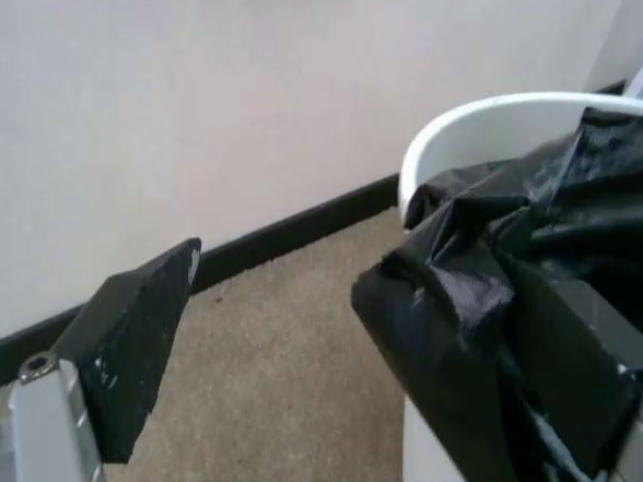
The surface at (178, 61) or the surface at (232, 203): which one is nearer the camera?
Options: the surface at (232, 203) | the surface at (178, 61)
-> the surface at (178, 61)
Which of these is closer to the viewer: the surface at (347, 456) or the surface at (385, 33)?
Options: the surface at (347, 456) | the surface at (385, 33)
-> the surface at (347, 456)
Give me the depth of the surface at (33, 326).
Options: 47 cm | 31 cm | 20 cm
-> 47 cm
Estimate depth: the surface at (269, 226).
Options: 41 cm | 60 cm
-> 60 cm
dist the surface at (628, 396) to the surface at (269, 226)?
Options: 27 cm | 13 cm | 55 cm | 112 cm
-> 55 cm
